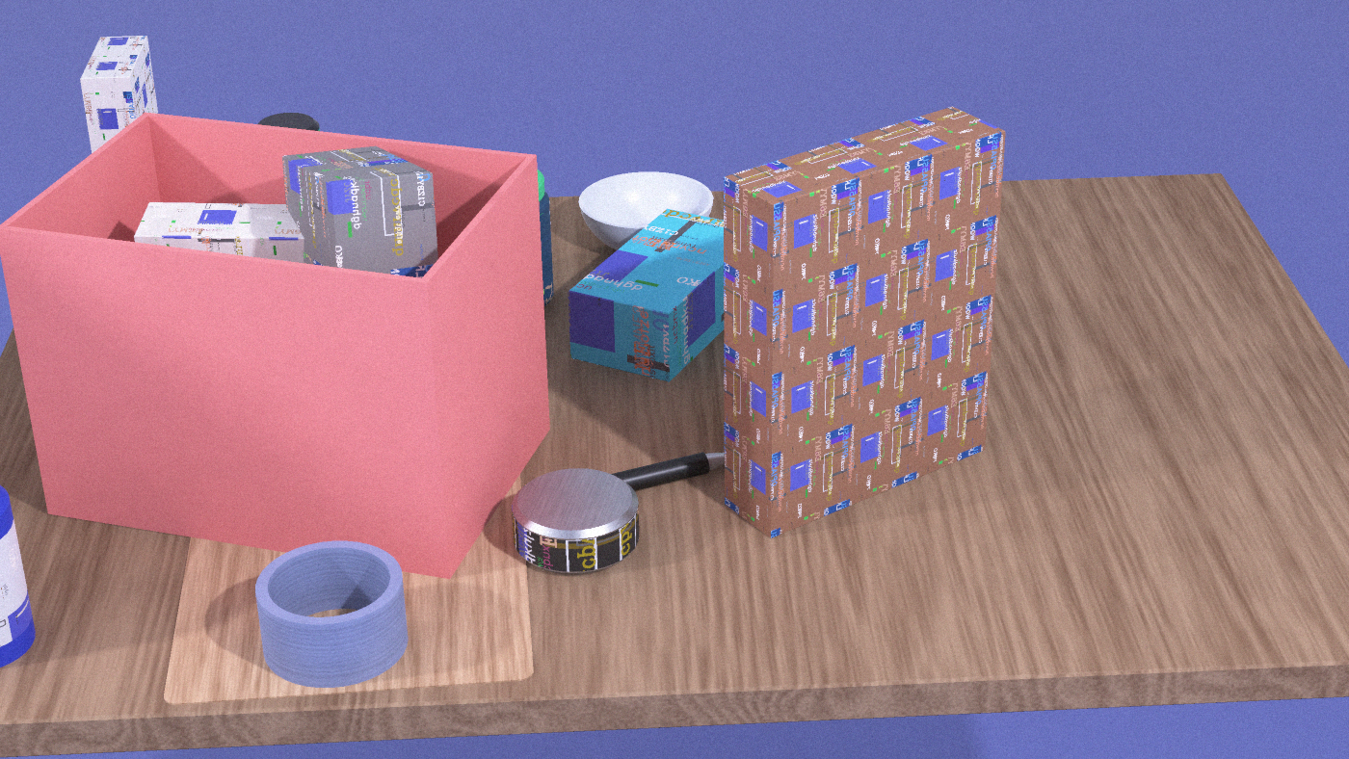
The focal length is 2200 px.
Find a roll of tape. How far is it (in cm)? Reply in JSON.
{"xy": [338, 638], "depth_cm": 134.0}
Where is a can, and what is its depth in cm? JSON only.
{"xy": [575, 521], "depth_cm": 145.2}
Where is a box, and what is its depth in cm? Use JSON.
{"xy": [652, 299], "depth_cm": 167.5}
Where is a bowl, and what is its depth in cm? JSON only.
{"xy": [639, 202], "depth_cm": 192.4}
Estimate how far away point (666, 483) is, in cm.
155.3
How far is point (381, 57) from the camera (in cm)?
471.1
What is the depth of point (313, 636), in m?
1.338
